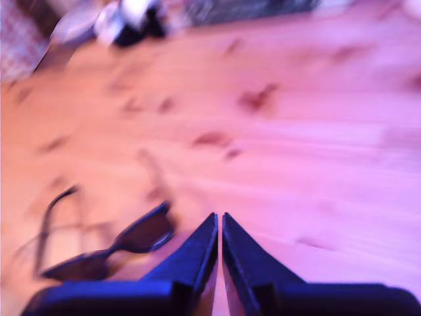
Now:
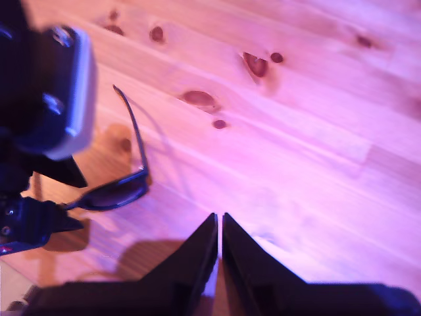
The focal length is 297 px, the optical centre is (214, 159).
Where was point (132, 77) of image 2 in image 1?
[153, 139]
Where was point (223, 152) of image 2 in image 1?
[241, 174]
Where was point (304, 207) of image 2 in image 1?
[333, 201]
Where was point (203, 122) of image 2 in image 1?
[218, 155]
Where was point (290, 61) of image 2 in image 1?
[283, 86]
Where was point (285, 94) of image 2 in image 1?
[286, 112]
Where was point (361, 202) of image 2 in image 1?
[391, 181]
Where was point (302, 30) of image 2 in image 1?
[288, 60]
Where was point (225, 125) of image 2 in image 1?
[239, 152]
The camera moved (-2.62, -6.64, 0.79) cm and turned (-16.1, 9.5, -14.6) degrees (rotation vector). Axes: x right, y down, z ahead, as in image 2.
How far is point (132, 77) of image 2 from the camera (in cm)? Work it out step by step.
Same point in image 1: (153, 139)
Lens distortion: small
Corrected for the turn = (153, 139) rotated by (16.1, -9.5, 14.6) degrees = (113, 25)
Disparity in y = 25 − 77 = -52 px
Pixels from centre = 25 − 159 = -134 px
Depth = (focal length × move down − pixels from centre × move ahead) ÷ disparity = (297 × (-6.64) − (-134) × 0.79) ÷ (-52) = (-1972.08 − (-105.86)) ÷ (-52) = -1866.22 ÷ (-52) = 35.9 cm
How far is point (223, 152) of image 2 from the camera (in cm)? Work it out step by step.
Same point in image 1: (241, 174)
Lens distortion: small
Corrected for the turn = (241, 174) rotated by (16.1, -9.5, 14.6) degrees = (198, 90)
Disparity in y = 90 − 152 = -62 px
Pixels from centre = 90 − 159 = -69 px
Depth = (focal length × move down − pixels from centre × move ahead) ÷ disparity = (297 × (-6.64) − (-69) × 0.79) ÷ (-62) = (-1972.08 − (-54.51)) ÷ (-62) = -1917.57 ÷ (-62) = 30.9 cm
